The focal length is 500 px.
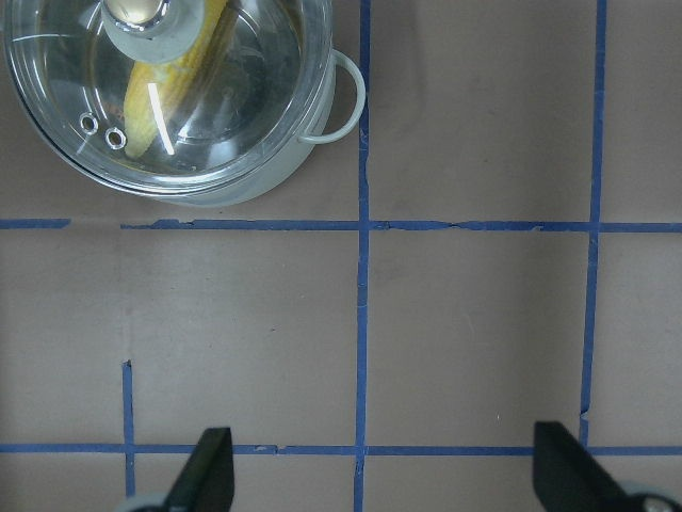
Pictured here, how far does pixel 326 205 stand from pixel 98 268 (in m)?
0.24

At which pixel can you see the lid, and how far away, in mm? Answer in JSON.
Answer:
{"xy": [246, 64], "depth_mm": 459}

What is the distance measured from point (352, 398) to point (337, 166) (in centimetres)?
24.2

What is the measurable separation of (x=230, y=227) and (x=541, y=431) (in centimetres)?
41.4

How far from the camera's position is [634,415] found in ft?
1.72

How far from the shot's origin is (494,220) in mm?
509

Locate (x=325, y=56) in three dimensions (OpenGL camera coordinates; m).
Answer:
(-0.013, 0.149, -0.369)

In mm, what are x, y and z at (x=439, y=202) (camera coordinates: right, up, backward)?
(99, 55, -508)

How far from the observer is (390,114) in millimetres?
501

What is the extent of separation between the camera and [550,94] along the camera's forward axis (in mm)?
500

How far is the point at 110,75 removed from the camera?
0.44 metres

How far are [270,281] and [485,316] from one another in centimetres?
22.7

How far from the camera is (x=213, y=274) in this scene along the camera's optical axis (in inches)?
20.20

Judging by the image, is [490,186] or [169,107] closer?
[169,107]

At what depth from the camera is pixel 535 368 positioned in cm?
52.1

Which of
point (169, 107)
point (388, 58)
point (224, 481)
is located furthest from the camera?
point (388, 58)

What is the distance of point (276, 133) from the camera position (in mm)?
377

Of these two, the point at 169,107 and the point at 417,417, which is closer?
the point at 169,107

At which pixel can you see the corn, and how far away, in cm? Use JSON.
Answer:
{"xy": [144, 92], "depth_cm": 41.1}
